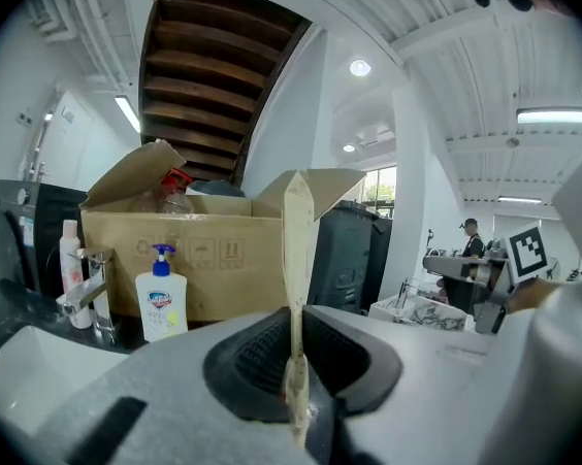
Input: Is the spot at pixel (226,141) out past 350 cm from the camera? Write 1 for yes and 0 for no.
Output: 0
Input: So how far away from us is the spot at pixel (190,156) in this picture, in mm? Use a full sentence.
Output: The spot at pixel (190,156) lies at roughly 1635 mm from the camera.
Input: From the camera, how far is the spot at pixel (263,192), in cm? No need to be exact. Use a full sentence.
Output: In this image, the depth of the spot at pixel (263,192) is roughly 82 cm.
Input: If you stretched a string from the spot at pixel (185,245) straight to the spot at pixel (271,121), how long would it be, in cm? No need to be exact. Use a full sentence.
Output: The actual distance between the spot at pixel (185,245) and the spot at pixel (271,121) is close to 157 cm.
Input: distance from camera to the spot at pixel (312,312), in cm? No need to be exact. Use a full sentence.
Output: The distance from the camera to the spot at pixel (312,312) is 10 cm.
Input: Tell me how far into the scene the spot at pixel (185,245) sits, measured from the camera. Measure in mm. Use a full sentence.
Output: The range from the camera to the spot at pixel (185,245) is 269 mm.
